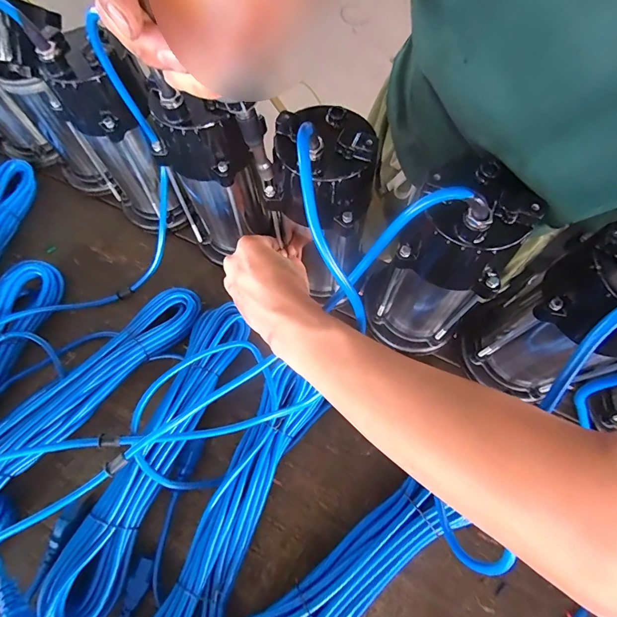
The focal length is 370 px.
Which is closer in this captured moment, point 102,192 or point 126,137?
point 126,137

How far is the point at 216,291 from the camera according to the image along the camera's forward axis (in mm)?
522

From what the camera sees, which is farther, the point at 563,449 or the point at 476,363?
the point at 476,363

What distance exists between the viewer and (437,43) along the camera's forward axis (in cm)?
29.7

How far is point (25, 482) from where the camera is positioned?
1.389ft

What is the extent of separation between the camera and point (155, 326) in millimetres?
452

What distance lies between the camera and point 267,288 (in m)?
0.321

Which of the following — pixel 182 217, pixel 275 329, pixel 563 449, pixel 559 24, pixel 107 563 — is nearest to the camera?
pixel 563 449

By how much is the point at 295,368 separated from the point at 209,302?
0.878ft

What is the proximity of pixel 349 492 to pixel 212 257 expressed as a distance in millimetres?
344

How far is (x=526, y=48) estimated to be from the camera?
221 millimetres

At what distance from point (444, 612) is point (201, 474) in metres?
0.289

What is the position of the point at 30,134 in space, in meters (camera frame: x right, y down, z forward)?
(-0.436, -0.272, 0.575)

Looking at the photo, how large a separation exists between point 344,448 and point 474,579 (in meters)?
0.182

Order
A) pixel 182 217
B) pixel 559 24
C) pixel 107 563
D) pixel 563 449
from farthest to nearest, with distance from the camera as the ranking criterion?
pixel 182 217
pixel 107 563
pixel 559 24
pixel 563 449

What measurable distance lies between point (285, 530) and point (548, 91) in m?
0.447

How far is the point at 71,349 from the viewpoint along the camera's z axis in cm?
48.2

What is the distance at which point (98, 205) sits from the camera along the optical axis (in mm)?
574

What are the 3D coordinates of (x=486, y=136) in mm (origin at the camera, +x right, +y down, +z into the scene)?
(137, -132, 283)

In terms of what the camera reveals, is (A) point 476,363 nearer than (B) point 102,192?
Yes

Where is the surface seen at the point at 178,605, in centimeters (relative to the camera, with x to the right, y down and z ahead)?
(-12.0, 27.4, 33.8)

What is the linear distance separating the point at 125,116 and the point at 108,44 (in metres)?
0.067

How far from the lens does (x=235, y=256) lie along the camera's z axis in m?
0.349
